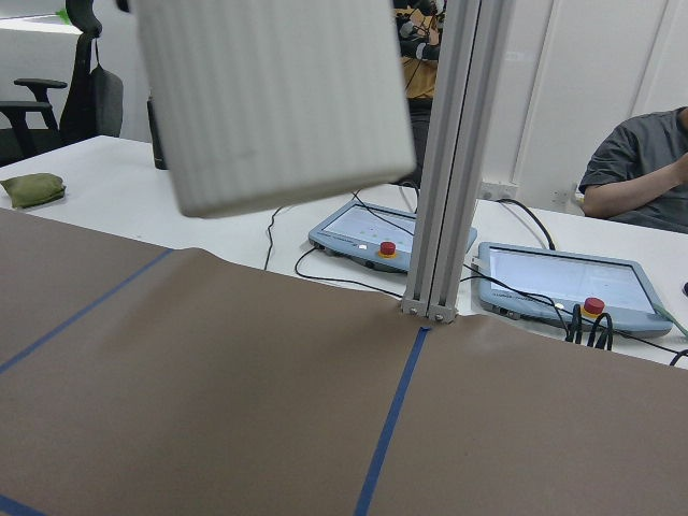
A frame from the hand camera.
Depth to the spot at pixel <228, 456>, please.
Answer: Around 17.3 inches
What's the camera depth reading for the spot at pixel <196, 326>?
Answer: Around 23.5 inches
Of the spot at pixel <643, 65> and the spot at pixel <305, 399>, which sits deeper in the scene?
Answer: The spot at pixel <643, 65>
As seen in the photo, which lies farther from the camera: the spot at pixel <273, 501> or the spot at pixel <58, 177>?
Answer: The spot at pixel <58, 177>
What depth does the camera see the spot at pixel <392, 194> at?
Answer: Around 50.2 inches
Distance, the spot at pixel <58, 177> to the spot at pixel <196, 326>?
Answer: Around 31.7 inches
